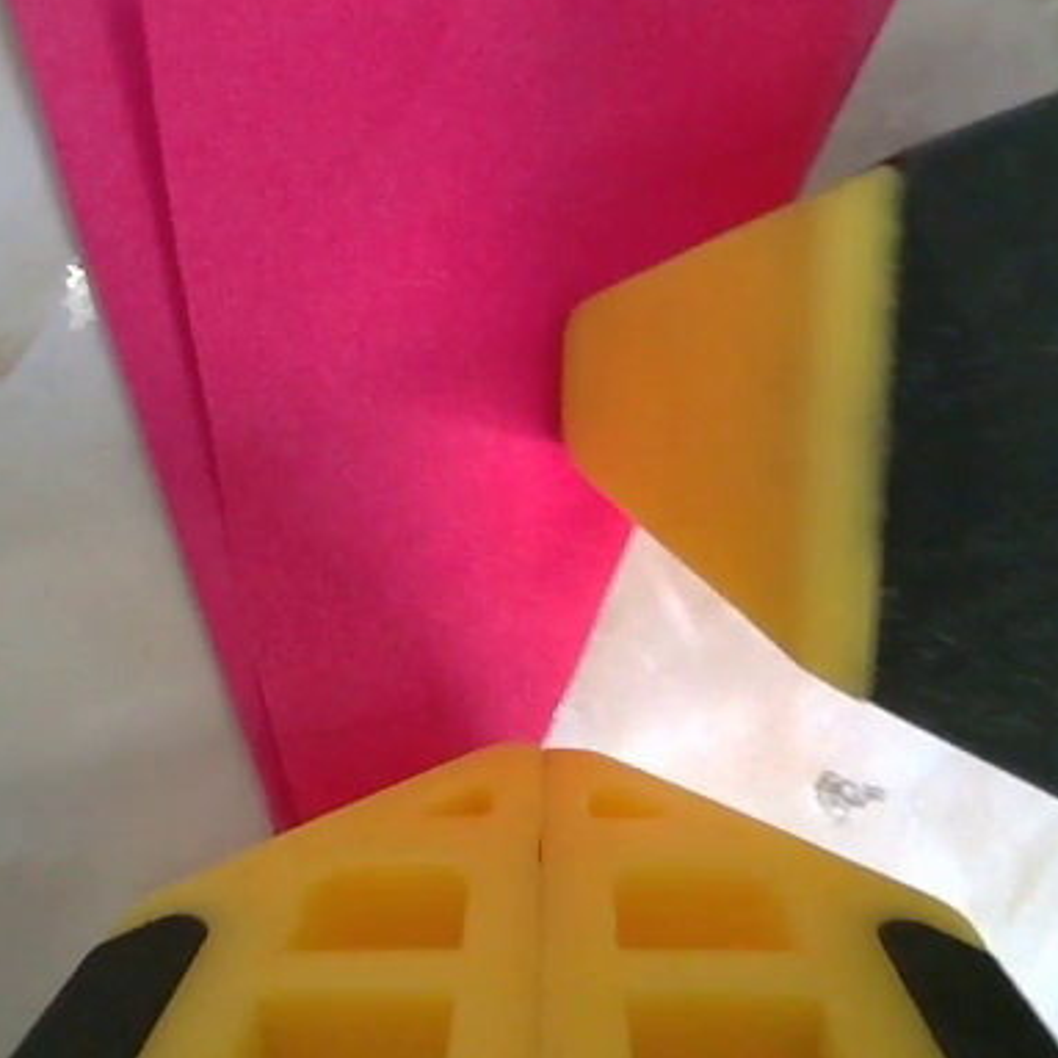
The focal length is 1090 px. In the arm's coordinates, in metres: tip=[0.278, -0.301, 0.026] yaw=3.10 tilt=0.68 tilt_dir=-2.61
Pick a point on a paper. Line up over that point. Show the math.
Paper: at (482, 17)
Spot straight below the gripper: (481, 761)
Gap right in the image ≈ -0.001 m
Gap up in the image ≈ 0.067 m
Image right, in the arm's axes = (cos(yaw), sin(yaw)) = (cos(3.10), sin(3.10)) = (-0.999, 0.042)
Image up, in the arm's axes = (-sin(yaw), cos(yaw)) = (-0.042, -0.999)
Move = gap right × image right + gap up × image up = -0.001 × (-0.999, 0.042) + 0.067 × (-0.042, -0.999) = (-0.002, -0.067) m
New position = tip + move = (0.278, -0.301) + (-0.002, -0.067) = (0.276, -0.368) m
Distance to move = √((-0.002)² + (-0.067)²) = 0.067 m
Lined up before the move (within 0.02 m)? 0.067 ≥ 0.02, so no
